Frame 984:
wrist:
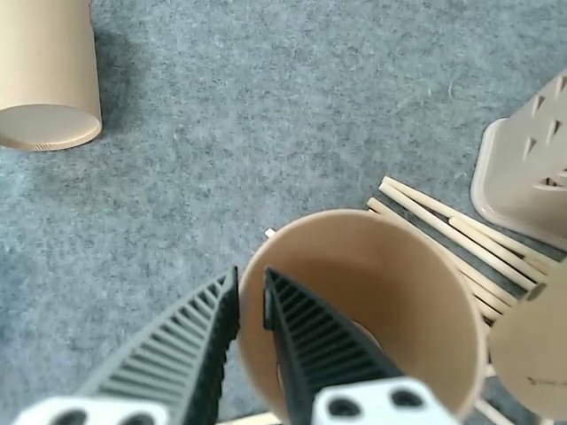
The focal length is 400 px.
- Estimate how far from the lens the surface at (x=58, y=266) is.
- 8.0 in
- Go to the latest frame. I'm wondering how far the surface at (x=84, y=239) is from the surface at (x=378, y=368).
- 6.8 in
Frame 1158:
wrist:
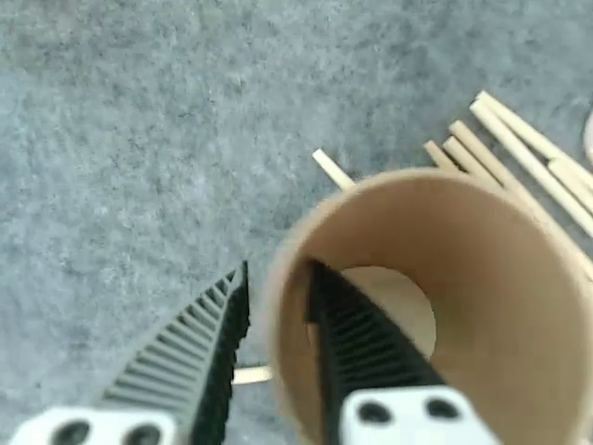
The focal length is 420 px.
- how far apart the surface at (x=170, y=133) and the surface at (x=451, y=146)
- 5.1 in
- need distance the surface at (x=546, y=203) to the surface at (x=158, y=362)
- 7.5 in
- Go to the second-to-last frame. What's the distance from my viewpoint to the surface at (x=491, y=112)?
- 10.1 in
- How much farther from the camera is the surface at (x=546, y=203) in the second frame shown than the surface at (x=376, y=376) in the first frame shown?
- 4.7 in
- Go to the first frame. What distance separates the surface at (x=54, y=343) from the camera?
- 7.8 in
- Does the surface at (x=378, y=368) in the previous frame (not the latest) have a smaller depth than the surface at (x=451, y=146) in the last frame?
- Yep
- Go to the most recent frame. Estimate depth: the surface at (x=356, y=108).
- 7.7 in
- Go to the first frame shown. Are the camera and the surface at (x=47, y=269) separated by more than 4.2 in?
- Yep
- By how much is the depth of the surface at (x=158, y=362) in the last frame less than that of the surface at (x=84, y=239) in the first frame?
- 4.5 in
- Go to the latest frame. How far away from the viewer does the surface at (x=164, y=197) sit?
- 7.7 in
